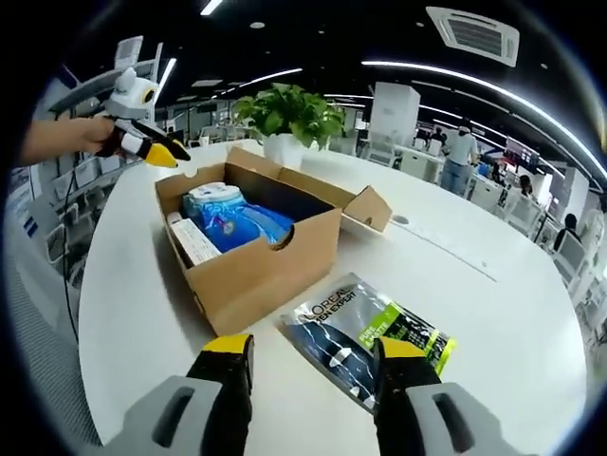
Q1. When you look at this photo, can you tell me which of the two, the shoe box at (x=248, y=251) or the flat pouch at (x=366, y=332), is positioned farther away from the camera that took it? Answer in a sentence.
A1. Comparing the flat pouch at (x=366, y=332) and the shoe box at (x=248, y=251), the more distant object is the flat pouch.

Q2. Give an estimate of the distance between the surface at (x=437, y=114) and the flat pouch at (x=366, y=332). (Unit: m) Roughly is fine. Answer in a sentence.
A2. The real-world distance between the surface at (x=437, y=114) and the flat pouch at (x=366, y=332) is approximately 6.87 meters.

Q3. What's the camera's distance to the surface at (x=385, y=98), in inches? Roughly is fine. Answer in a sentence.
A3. The camera is separated from the surface at (x=385, y=98) by 159 inches.

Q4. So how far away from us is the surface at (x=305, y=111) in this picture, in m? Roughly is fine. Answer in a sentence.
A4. In camera coordinates, the surface at (x=305, y=111) has a depth of 0.52 meters.

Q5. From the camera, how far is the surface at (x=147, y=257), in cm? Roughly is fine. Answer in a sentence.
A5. The z-distance from the camera to the surface at (x=147, y=257) is 23 centimeters.

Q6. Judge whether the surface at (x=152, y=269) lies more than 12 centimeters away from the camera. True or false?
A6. True

